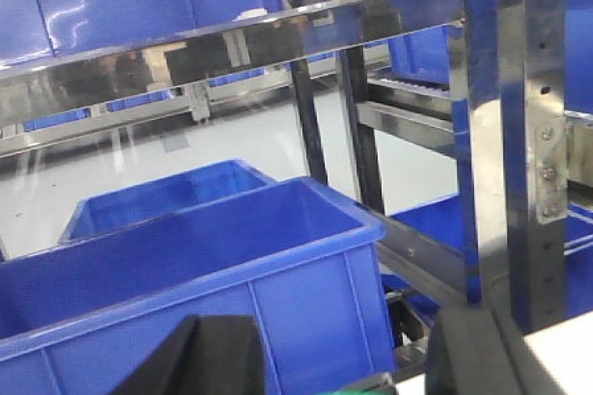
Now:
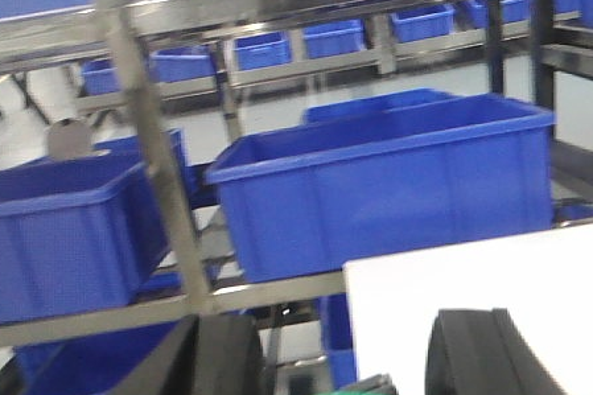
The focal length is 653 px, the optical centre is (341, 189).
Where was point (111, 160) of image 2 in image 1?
out of view
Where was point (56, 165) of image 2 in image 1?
out of view
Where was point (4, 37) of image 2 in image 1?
out of view
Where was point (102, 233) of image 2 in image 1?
out of view
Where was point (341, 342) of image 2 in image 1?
out of view
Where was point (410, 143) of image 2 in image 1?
[197, 288]
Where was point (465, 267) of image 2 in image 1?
out of view
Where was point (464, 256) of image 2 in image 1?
out of view
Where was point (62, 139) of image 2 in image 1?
out of view
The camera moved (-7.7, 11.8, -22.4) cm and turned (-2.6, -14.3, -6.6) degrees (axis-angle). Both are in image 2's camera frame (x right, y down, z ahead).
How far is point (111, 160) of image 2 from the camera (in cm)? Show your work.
Same point in image 1: out of view, so can't triangulate
Depth ≈ 118.5 cm
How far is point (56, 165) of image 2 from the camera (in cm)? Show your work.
Same point in image 1: out of view, so can't triangulate
Depth ≈ 119.5 cm
